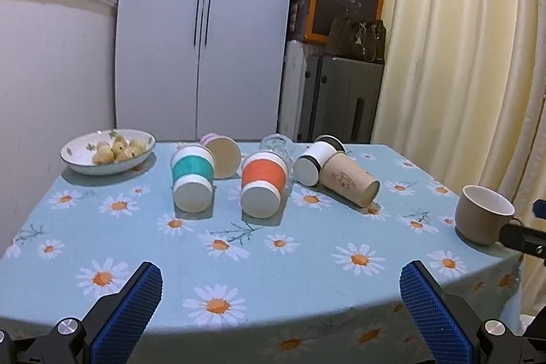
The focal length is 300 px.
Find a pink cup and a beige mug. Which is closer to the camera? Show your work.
Pink cup: at (222, 152), depth ≈ 50.5 cm
Beige mug: at (483, 214), depth ≈ 36.9 cm
Compare the depths: 36.9 < 50.5
Closer: beige mug
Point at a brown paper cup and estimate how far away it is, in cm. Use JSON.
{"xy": [350, 178], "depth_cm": 47.0}
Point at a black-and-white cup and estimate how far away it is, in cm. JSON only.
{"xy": [317, 156], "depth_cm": 51.8}
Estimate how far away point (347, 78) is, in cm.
132.3
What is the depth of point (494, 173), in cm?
86.9
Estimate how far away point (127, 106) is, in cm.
155.4
